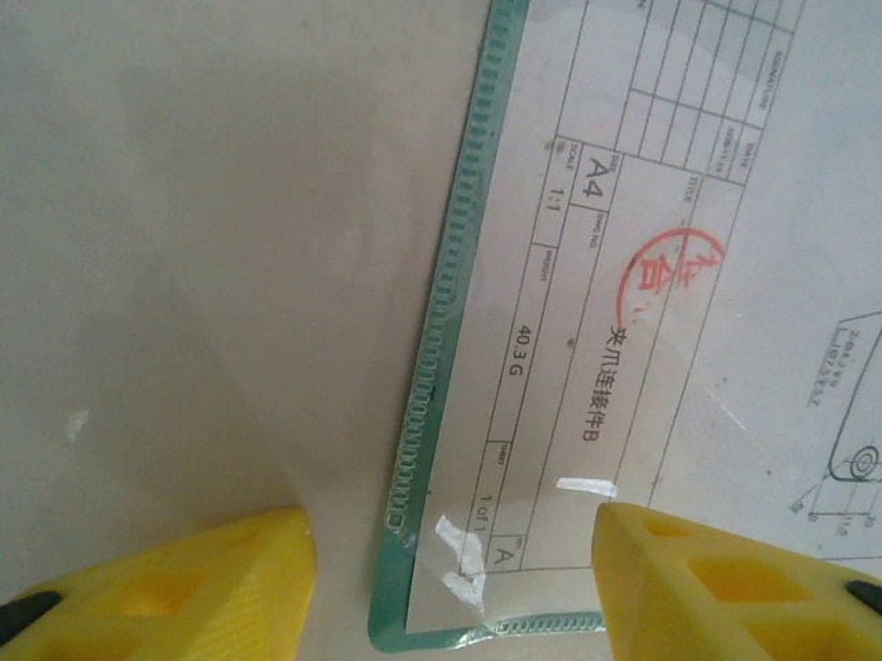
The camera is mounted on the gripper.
Distance of the thin teal-green folder near (443, 303) from the lens? Roughly is fine. Answer: Around 3 inches.
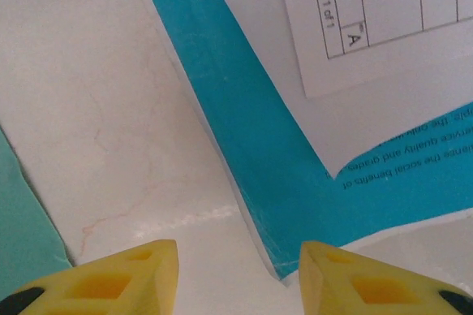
Distance of the white sheet near (382, 19) from the lens? Roughly is fine. Answer: Around 4 inches.
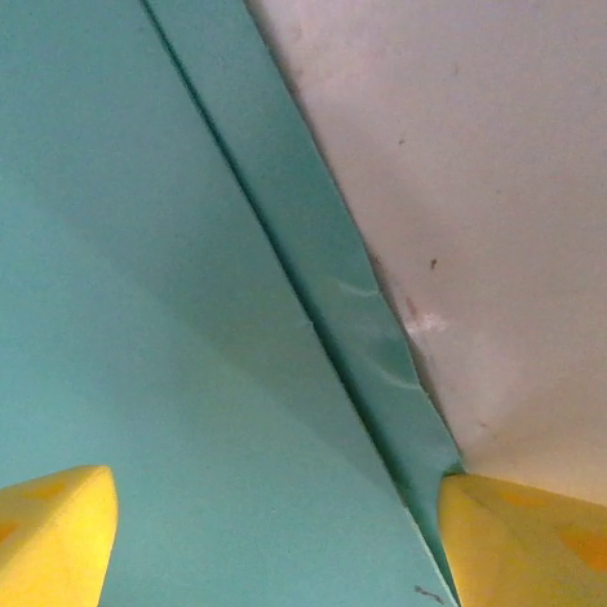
Distance of the folder near (98, 284) from the lens? Roughly is fine. Answer: Around 4 inches.
